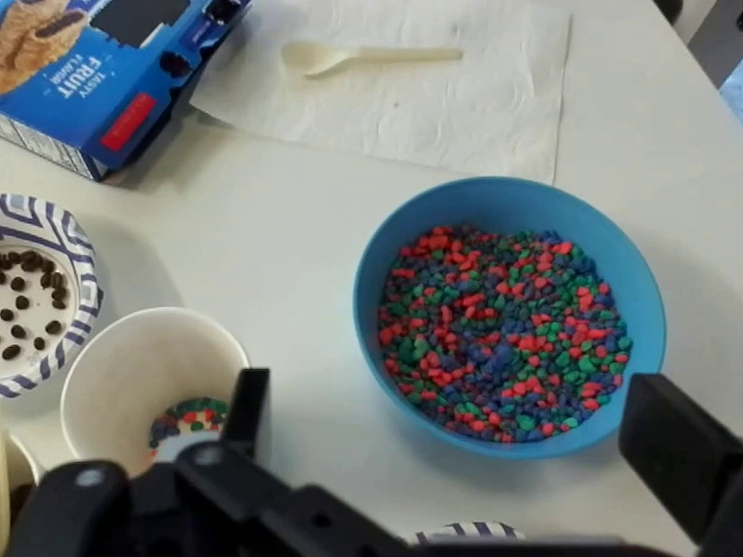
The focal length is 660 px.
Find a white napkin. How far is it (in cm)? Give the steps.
Position in the image: (461, 117)
Endpoints: (217, 53), (561, 94)
Size in pixels = √((561 - 217)² + (94 - 53)²) = 346 px
Actual size ≈ 27.2 cm
Distance = focal length × actual size / size in pixels = 660 × 27.2 / 346 = 51.9 cm
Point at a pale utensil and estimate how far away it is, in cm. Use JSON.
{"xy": [314, 59], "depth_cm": 51.9}
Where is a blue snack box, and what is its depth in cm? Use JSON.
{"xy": [63, 74], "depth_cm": 46.5}
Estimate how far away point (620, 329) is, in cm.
38.7
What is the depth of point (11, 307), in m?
0.437
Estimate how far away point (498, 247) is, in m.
0.422
